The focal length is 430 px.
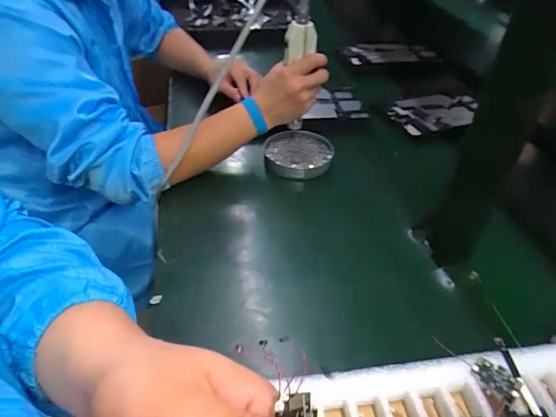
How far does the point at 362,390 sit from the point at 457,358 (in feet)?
0.279

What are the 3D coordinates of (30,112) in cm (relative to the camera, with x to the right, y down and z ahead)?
(-32.7, -12.8, 56.6)

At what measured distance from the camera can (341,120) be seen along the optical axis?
0.823 meters

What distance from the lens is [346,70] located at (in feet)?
3.620

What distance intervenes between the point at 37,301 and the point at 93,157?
1.142 feet

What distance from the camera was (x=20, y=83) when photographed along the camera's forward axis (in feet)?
1.797

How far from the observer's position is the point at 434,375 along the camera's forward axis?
13.47 inches

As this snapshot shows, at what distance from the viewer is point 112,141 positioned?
23.15 inches

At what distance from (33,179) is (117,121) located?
248 mm

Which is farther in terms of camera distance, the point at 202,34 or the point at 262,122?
the point at 202,34

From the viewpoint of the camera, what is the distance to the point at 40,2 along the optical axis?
54.5 cm

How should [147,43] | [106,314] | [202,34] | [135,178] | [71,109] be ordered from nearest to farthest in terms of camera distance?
[106,314]
[71,109]
[135,178]
[147,43]
[202,34]

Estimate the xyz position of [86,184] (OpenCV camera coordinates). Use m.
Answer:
(-0.272, -0.034, 0.607)

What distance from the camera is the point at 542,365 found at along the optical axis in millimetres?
354

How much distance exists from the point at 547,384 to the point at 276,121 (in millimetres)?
503

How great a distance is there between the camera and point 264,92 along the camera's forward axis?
26.87 inches

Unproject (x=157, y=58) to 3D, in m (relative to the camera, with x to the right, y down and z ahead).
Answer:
(-0.272, -0.340, 0.971)

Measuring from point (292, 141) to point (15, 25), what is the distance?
43.3cm

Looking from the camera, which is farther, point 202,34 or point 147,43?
point 202,34

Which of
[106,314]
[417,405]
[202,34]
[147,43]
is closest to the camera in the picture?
[106,314]

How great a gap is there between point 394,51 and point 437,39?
0.113 m

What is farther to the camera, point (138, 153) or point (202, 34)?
point (202, 34)

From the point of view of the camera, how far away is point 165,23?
3.206 ft
